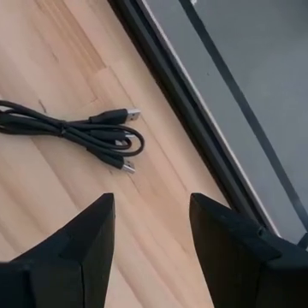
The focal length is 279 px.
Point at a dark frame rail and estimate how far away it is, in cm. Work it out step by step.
Position in the image: (190, 111)
Edges: (181, 123), (206, 109)
Size in the image = sqrt((206 - 181)^2 + (123 - 109)^2) = 29 px
True size ≈ 2.8 cm
Depth = focal length * true size / size in the image = 279 * 2.8 / 29 = 26.9 cm
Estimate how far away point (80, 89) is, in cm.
23.8
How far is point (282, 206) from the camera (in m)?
1.53
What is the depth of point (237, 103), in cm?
148.8
